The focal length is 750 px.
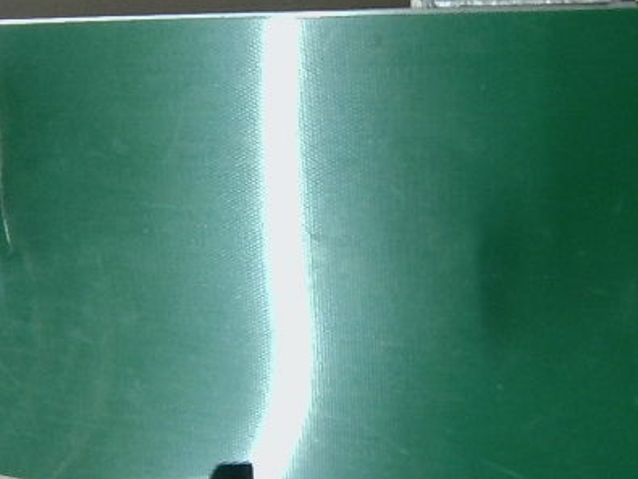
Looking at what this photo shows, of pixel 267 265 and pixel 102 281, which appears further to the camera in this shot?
pixel 102 281

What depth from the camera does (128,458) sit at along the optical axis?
24.9 centimetres

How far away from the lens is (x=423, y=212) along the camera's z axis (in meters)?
0.190

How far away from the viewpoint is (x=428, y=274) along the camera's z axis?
194mm

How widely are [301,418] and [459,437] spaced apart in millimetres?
47

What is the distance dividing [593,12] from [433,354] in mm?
96

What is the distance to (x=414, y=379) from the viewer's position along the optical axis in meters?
0.204

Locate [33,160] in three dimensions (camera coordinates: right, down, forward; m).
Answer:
(-0.086, -0.024, 0.235)

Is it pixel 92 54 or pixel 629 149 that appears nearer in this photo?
pixel 629 149

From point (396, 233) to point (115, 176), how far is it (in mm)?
87

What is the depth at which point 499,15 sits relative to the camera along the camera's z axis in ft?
0.554

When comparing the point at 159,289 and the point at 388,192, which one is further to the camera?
the point at 159,289

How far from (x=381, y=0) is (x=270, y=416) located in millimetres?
138

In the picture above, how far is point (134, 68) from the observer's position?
0.212m

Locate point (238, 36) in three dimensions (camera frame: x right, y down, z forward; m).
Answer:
(-0.021, -0.053, 0.197)

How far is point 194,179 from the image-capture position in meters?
0.214

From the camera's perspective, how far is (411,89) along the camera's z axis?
0.182 metres

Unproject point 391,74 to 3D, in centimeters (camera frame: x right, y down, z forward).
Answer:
(1.8, -4.1, 18.3)

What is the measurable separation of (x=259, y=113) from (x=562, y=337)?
0.322 feet

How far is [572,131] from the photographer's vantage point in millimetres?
170

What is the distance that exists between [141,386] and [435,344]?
0.097 meters

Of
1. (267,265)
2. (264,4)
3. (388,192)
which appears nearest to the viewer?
(388,192)

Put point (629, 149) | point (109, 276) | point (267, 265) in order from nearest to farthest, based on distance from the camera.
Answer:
1. point (629, 149)
2. point (267, 265)
3. point (109, 276)
